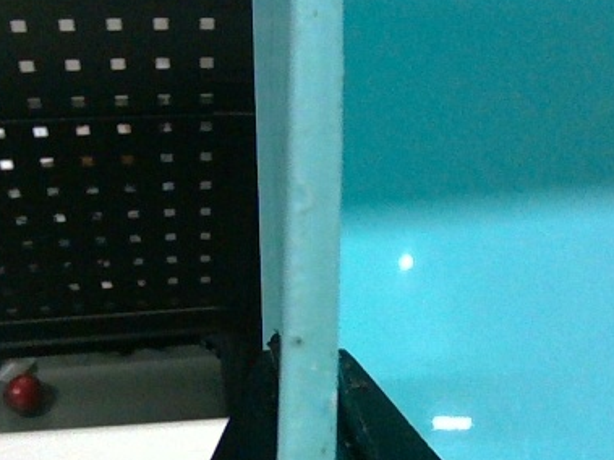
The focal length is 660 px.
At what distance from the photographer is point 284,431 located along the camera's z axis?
73mm

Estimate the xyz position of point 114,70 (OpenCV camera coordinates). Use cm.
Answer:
(-15.9, -13.2, 53.3)

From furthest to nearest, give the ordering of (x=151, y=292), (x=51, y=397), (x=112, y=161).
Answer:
1. (x=51, y=397)
2. (x=151, y=292)
3. (x=112, y=161)

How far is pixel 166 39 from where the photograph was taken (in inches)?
20.61

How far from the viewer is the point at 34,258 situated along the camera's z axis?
672 mm

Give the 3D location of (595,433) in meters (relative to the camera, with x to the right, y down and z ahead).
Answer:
(0.073, 0.052, 0.174)

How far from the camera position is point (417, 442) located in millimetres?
80

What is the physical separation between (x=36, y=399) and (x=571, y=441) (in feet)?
3.619

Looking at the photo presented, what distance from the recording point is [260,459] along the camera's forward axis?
0.244 feet

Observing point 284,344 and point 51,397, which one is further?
point 51,397

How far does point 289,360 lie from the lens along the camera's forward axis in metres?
0.073

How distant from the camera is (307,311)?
7.2 centimetres

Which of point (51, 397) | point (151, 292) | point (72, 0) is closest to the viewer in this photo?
point (72, 0)

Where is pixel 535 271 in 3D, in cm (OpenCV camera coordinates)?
(5.9, 1.1, 17.6)

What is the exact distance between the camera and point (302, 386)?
0.238 ft

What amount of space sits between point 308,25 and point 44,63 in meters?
0.513

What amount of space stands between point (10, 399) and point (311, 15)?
118.7 centimetres

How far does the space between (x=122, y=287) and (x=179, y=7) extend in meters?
0.343

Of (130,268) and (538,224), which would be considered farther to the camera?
(130,268)

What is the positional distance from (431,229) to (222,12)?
1.316 feet

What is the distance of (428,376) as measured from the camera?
0.168 meters

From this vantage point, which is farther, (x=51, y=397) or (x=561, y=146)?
(x=51, y=397)

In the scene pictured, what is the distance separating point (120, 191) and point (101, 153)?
0.053m
